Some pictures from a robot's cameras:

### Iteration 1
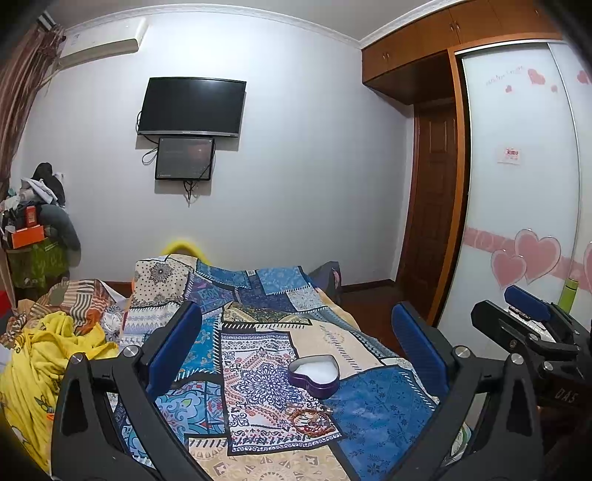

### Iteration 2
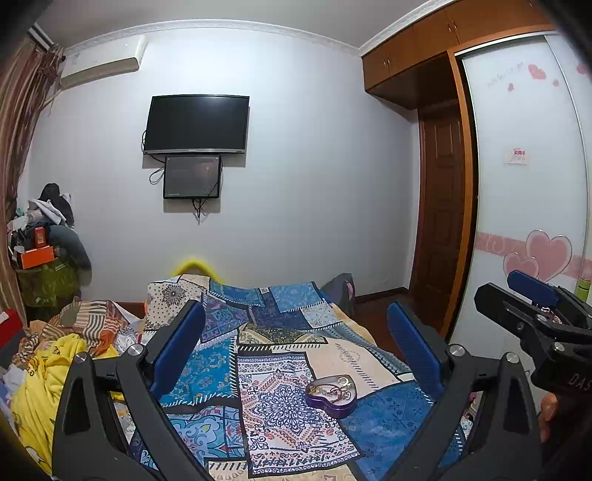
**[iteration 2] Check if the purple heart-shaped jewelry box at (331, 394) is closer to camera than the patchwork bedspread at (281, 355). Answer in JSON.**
{"result": true}

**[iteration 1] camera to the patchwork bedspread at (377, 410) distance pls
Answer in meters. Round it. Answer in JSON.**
{"result_m": 0.3}

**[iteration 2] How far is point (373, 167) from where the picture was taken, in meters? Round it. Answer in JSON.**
{"result_m": 1.9}

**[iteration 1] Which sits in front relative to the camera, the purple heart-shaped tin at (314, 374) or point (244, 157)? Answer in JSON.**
{"result": "purple heart-shaped tin at (314, 374)"}

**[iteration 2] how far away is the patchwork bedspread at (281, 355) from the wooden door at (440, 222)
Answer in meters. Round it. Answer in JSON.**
{"result_m": 2.0}

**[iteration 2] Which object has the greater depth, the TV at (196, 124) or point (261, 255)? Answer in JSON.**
{"result": "point (261, 255)"}

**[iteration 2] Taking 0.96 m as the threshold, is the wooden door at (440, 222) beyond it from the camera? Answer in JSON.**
{"result": true}

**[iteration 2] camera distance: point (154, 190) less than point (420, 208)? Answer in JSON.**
{"result": true}

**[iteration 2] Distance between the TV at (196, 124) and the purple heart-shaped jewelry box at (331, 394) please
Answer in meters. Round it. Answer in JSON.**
{"result_m": 1.6}

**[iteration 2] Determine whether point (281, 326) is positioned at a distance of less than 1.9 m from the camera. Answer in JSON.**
{"result": true}

